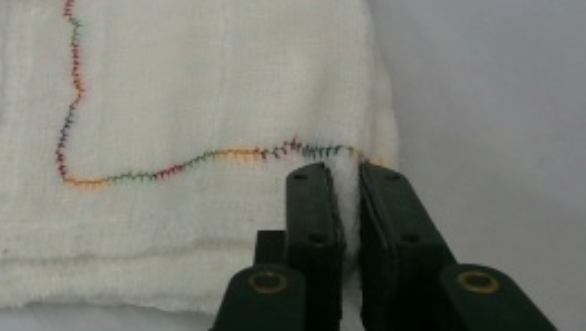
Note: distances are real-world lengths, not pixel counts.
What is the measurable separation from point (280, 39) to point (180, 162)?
5.0 cm

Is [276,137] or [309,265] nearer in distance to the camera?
[309,265]

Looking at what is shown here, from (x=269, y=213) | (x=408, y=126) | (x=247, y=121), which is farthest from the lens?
(x=408, y=126)

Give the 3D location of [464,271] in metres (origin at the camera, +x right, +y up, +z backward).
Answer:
(0.026, -0.016, -0.073)

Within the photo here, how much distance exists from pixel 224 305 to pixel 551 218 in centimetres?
11.0

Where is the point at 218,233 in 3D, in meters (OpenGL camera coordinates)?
(-0.018, -0.017, -0.119)

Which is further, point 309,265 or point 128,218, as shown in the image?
point 128,218

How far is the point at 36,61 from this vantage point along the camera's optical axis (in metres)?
0.183

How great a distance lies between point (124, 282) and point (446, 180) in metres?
0.099

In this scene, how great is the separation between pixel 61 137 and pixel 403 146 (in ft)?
0.382

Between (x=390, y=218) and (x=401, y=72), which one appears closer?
(x=390, y=218)

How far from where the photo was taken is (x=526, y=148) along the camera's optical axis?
0.479 ft

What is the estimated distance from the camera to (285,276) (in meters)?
0.072

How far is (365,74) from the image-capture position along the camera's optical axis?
0.439ft

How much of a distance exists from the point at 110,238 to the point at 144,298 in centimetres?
2.2

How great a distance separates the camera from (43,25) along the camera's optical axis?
0.189 meters

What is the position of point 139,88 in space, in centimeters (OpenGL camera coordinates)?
(-5.2, 2.6, -16.7)

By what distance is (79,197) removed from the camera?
0.158 metres

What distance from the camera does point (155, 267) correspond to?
0.435 feet

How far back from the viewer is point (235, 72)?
153mm

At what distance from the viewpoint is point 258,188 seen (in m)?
0.117

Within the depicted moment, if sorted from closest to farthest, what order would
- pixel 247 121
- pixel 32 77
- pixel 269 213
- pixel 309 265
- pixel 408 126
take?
1. pixel 309 265
2. pixel 269 213
3. pixel 247 121
4. pixel 408 126
5. pixel 32 77

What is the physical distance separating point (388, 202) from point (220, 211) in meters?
0.049
